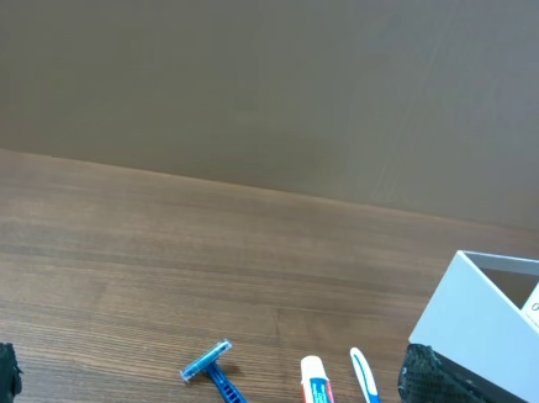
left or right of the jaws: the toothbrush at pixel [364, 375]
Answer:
right
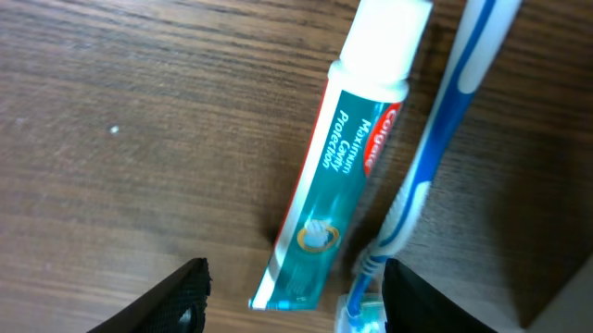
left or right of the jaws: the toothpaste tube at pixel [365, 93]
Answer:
right
